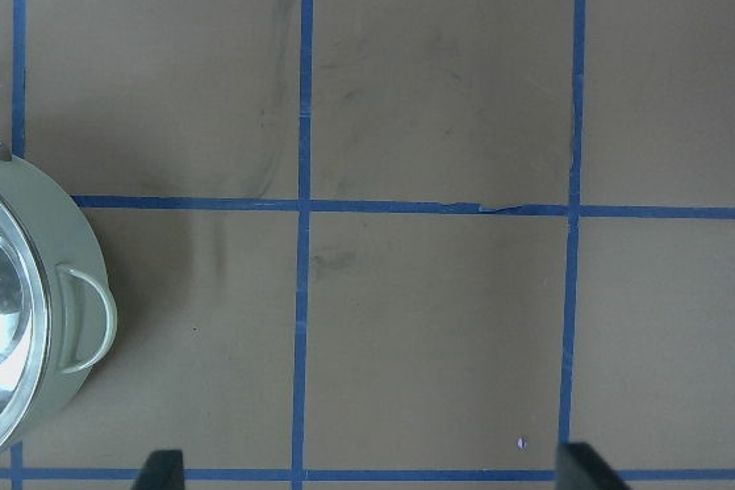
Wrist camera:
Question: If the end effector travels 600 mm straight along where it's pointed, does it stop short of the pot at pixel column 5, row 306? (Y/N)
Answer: N

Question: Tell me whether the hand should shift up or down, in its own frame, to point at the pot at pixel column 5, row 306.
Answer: Shift down.

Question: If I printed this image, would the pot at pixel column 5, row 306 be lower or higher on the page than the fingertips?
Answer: The pot at pixel column 5, row 306 is higher in the image.

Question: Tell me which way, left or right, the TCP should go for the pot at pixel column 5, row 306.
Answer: The pot at pixel column 5, row 306? left.

